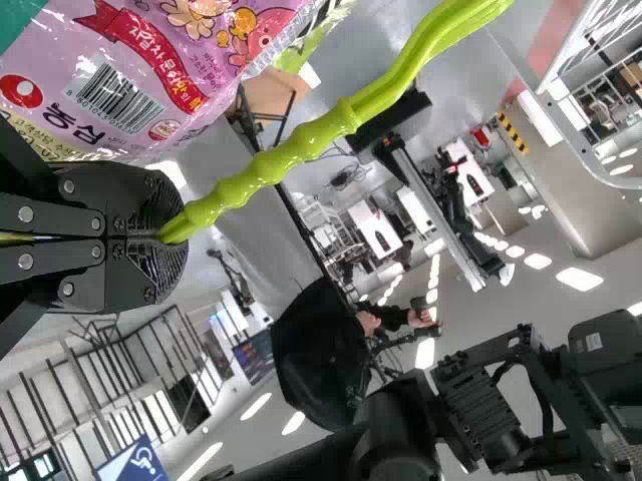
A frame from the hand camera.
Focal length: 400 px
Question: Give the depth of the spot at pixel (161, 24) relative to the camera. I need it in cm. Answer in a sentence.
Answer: The camera is 21.8 centimeters from the spot at pixel (161, 24).

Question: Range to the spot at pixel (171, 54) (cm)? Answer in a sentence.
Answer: It's roughly 22.8 centimeters from the lens.

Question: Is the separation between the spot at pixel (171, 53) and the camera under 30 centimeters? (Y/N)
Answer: Y

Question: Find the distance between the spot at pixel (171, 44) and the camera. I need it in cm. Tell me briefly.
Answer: About 22.5 centimeters.

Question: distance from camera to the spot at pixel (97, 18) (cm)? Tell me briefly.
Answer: Around 20.4 centimeters.

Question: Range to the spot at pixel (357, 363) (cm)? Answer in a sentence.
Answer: I'd say 148.6 centimeters.

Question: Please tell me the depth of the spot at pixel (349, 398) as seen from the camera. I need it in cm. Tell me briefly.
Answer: Roughly 145.6 centimeters.

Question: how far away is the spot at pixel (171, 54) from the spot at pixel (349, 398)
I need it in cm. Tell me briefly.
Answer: Somewhere around 143.1 centimeters.

